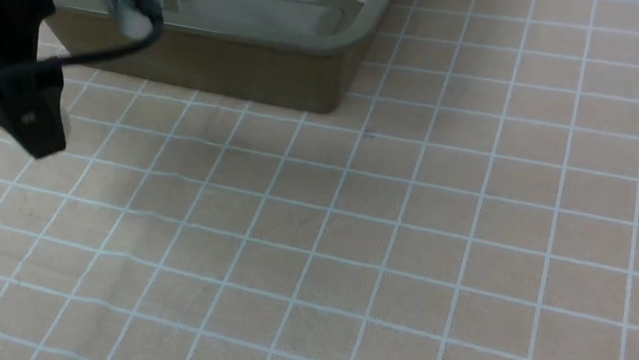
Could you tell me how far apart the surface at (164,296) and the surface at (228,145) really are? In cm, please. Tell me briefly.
The surface at (164,296) and the surface at (228,145) sit about 14.2 centimetres from each other.
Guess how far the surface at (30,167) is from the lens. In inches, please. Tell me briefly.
The surface at (30,167) appears at a camera distance of 23.0 inches.
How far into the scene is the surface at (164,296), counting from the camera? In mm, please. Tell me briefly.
In camera coordinates, the surface at (164,296) has a depth of 483 millimetres.
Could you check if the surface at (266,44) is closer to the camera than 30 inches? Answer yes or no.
Yes.
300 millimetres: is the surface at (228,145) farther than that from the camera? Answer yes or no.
Yes.
